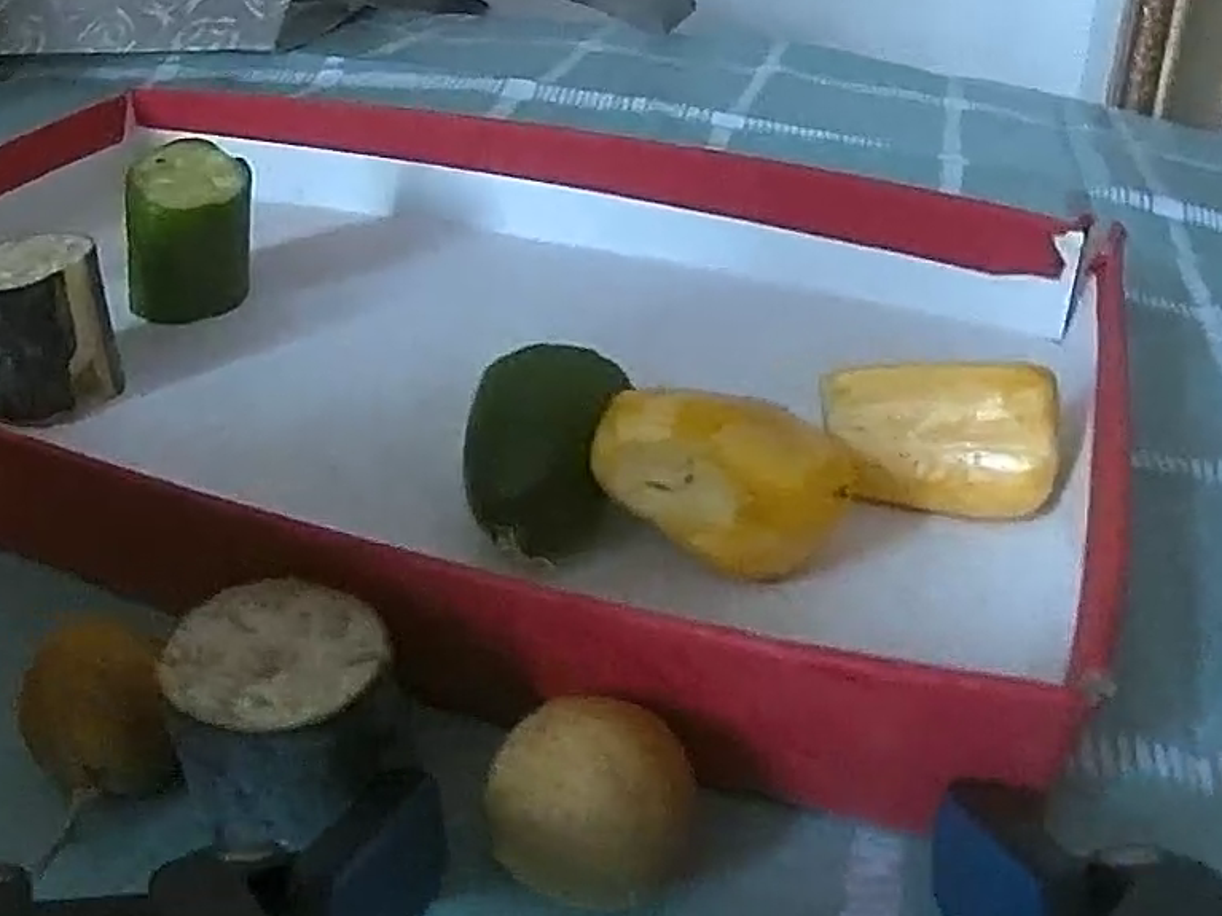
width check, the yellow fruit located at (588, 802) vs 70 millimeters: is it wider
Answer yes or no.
No.
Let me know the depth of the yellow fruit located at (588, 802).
14.8 centimeters.
